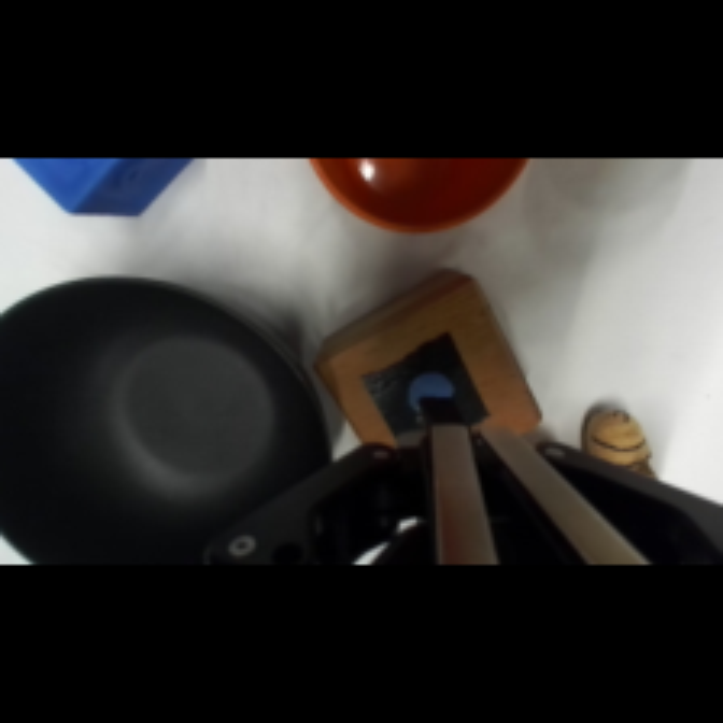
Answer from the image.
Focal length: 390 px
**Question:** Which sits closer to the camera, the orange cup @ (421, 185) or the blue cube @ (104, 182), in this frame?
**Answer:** blue cube

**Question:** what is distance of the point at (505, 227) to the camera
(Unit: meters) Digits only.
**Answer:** 0.209

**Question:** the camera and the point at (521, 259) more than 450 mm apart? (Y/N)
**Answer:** N

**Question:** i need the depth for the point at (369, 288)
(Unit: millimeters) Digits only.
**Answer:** 219

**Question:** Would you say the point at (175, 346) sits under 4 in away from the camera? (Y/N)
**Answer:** N

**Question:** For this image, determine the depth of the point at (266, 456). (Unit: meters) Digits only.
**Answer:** 0.243

